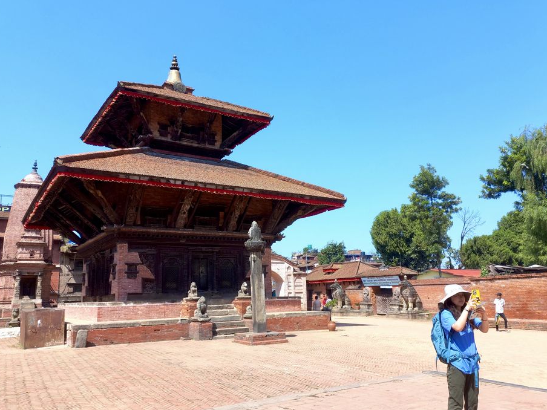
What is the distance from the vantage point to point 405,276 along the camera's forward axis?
107 feet

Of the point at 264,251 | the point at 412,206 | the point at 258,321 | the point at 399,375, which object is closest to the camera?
the point at 399,375

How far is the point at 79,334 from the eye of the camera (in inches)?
485

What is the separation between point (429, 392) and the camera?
20.7 ft

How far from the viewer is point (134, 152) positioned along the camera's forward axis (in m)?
18.2

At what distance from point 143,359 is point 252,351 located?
109 inches

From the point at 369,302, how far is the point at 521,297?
522 inches

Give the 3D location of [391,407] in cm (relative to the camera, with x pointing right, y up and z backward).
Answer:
(153, -262, -549)

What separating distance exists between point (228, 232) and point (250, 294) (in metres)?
2.85

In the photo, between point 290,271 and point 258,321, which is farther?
point 290,271

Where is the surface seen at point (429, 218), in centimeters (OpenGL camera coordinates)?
(1979, -166, -5414)

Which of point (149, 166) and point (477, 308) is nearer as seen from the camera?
point (477, 308)

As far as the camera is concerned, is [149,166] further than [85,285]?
No

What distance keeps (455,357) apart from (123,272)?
1432cm

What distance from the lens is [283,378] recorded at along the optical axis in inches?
299

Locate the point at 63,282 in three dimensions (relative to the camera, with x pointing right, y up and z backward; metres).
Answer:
(-21.75, -7.99, -44.74)

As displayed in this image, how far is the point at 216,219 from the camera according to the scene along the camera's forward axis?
18.8 meters

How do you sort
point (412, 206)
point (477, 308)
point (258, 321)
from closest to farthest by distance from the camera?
point (477, 308), point (258, 321), point (412, 206)

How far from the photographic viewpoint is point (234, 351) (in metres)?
11.1

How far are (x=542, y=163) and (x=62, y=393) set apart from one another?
106 feet

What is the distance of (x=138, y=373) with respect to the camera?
8228mm

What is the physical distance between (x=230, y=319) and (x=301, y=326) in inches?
114

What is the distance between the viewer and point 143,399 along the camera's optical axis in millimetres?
6232
